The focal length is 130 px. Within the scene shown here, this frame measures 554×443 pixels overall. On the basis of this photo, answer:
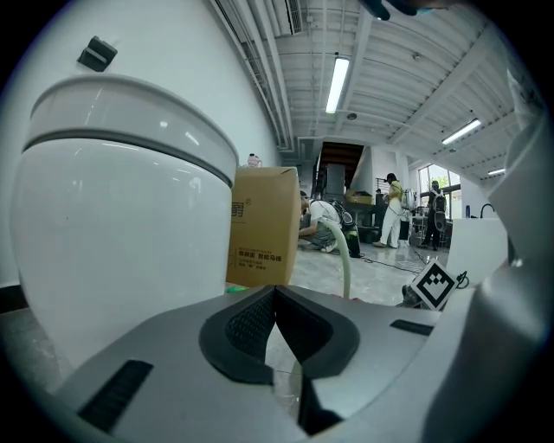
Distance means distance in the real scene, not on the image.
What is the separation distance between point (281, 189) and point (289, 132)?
3.158 metres

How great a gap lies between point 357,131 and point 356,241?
3.332 m

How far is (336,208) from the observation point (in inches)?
63.69

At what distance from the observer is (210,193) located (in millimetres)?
116

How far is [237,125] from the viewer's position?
1.412 metres

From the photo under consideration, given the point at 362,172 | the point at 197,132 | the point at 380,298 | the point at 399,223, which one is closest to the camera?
the point at 197,132

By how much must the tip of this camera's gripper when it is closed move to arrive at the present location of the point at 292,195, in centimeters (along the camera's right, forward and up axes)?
(6.4, 52.0, 18.9)

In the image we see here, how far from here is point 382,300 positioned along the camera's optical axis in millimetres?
548

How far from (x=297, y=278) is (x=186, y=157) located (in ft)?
2.953

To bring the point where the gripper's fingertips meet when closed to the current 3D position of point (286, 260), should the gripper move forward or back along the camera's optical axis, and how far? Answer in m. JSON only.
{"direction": "forward", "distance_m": 0.528}

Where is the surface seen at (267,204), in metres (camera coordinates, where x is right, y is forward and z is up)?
(-0.047, 0.639, 0.089)

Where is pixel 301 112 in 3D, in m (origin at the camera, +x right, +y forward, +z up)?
(0.574, 2.516, 2.622)

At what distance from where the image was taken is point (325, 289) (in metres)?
0.705

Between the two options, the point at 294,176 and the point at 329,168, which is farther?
the point at 329,168

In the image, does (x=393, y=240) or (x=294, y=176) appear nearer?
(x=294, y=176)

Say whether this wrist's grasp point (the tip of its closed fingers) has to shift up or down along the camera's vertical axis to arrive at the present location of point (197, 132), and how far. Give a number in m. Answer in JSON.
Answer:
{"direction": "up", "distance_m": 0.127}

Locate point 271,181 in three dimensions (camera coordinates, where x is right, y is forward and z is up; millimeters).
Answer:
(-30, 633, 207)

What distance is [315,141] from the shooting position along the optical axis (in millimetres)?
3330

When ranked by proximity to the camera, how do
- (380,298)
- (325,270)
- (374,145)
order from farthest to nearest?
(374,145)
(325,270)
(380,298)

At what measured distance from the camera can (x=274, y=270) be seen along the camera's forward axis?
0.643 m

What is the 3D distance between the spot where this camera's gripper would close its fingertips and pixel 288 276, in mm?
636

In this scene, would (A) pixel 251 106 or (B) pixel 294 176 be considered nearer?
(B) pixel 294 176

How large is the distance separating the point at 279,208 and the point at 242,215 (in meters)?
0.191

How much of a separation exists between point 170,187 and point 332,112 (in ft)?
10.215

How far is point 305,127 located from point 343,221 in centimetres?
303.5

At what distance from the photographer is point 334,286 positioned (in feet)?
2.419

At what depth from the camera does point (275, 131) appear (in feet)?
10.158
